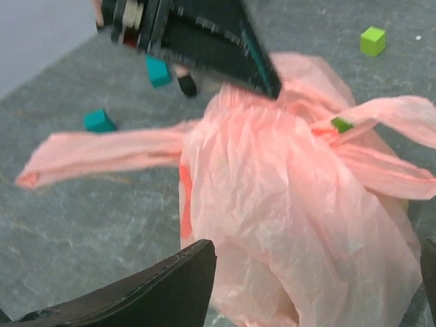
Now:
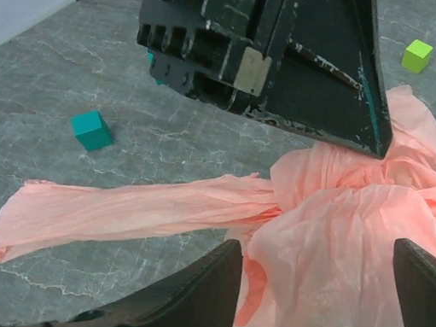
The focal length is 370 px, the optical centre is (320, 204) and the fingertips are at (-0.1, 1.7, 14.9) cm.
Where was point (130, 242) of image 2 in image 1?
[122, 203]
